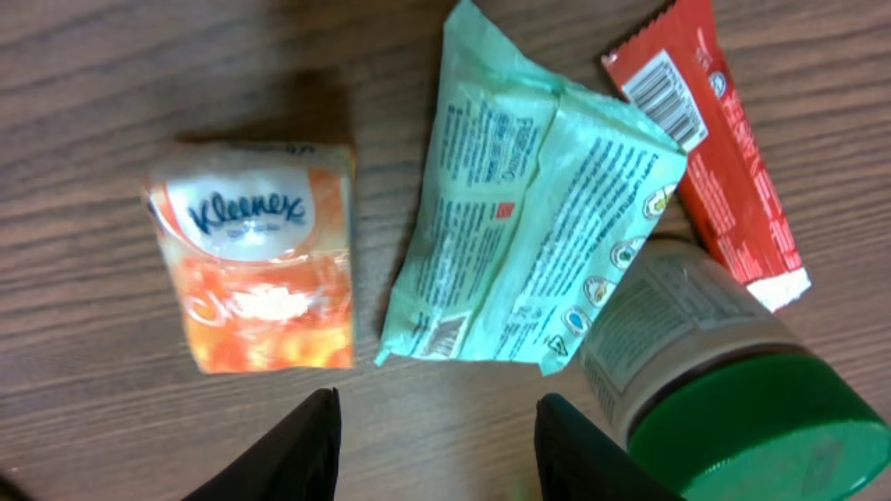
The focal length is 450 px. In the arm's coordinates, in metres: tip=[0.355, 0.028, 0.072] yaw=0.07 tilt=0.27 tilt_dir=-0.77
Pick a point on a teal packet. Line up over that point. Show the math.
Teal packet: pixel (554, 166)
Where the gripper would land: (406, 238)
Error right in the picture ≈ 0.041 m
Error up in the picture ≈ 0.029 m
Picture right, in the arm's axes = (cos(yaw), sin(yaw)) = (cos(0.07), sin(0.07)) = (0.998, 0.070)
Picture up, in the arm's axes = (-sin(yaw), cos(yaw)) = (-0.070, 0.998)
Move = error right × picture right + error up × picture up = 0.041 × (0.998, 0.070) + 0.029 × (-0.070, 0.998) = (0.039, 0.032) m
Goal = tip + move = (0.355, 0.028) + (0.039, 0.032) = (0.394, 0.060) m
Length of the move = √(0.039² + 0.032²) = 0.050 m
Lined up already (within 0.02 m)? 0.050 ≥ 0.02, so no
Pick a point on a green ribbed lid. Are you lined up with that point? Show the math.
Green ribbed lid: pixel (766, 432)
Where the gripper would land: (406, 238)
Error right in the picture ≈ 0.082 m
Error up in the picture ≈ -0.020 m
Picture right, in the arm's axes = (cos(yaw), sin(yaw)) = (cos(0.07), sin(0.07)) = (0.998, 0.070)
Picture up, in the arm's axes = (-sin(yaw), cos(yaw)) = (-0.070, 0.998)
Move = error right × picture right + error up × picture up = 0.082 × (0.998, 0.070) + (-0.020) × (-0.070, 0.998) = (0.083, -0.014) m
Goal = tip + move = (0.355, 0.028) + (0.083, -0.014) = (0.438, 0.014) m
Length of the move = √(0.083² + (-0.014)²) = 0.084 m
Lined up (within 0.02 m)? 0.084 ≥ 0.02, so no
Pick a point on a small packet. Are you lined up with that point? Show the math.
Small packet: pixel (248, 201)
Where the gripper would land: (406, 238)
Error right in the picture ≈ -0.041 m
Error up in the picture ≈ 0.026 m
Picture right, in the arm's axes = (cos(yaw), sin(yaw)) = (cos(0.07), sin(0.07)) = (0.998, 0.070)
Picture up, in the arm's axes = (-sin(yaw), cos(yaw)) = (-0.070, 0.998)
Move = error right × picture right + error up × picture up = -0.041 × (0.998, 0.070) + 0.026 × (-0.070, 0.998) = (-0.043, 0.023) m
Goal = tip + move = (0.355, 0.028) + (-0.043, 0.023) = (0.312, 0.051) m
Length of the move = √((-0.043)² + 0.023²) = 0.049 m
Lined up (within 0.02 m)? 0.049 ≥ 0.02, so no
